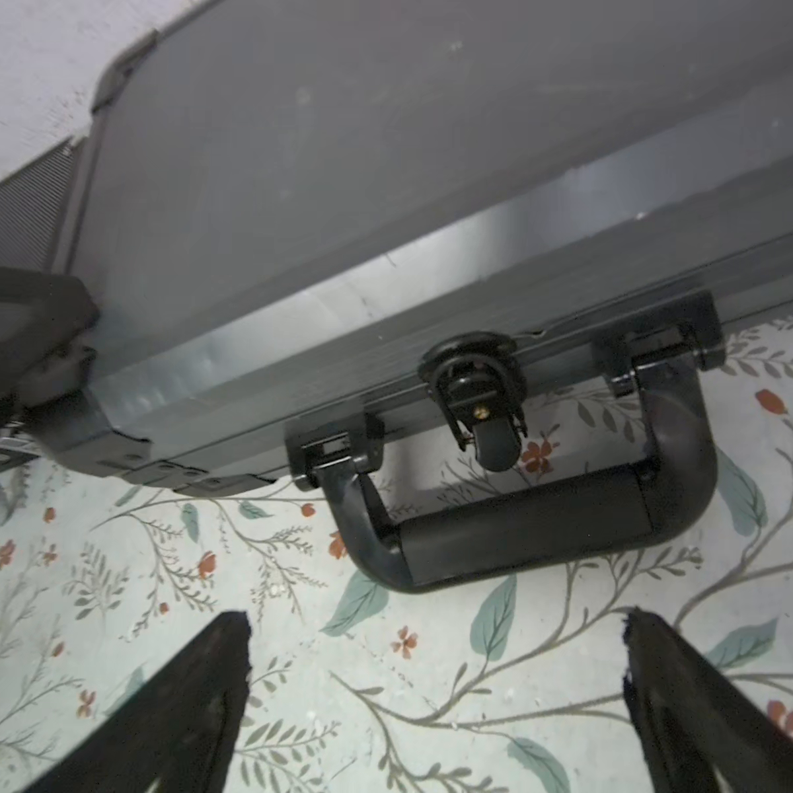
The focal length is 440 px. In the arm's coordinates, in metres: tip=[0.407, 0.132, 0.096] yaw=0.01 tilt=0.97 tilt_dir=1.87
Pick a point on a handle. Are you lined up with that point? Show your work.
Handle: pixel (622, 507)
Spot straight below the gripper: (523, 632)
Offset right in the picture ≈ 0.040 m
Offset up in the picture ≈ 0.036 m
Picture right, in the arm's axes = (cos(yaw), sin(yaw)) = (cos(0.01), sin(0.01)) = (1.000, 0.010)
Picture up, in the arm's axes = (-sin(yaw), cos(yaw)) = (-0.010, 1.000)
Move = offset right × picture right + offset up × picture up = 0.040 × (1.000, 0.010) + 0.036 × (-0.010, 1.000) = (0.040, 0.036) m
Target = tip + move = (0.407, 0.132) + (0.040, 0.036) = (0.447, 0.168) m
Distance to move = √(0.040² + 0.036²) = 0.054 m
Lined up (within 0.02 m)? 0.054 ≥ 0.02, so no
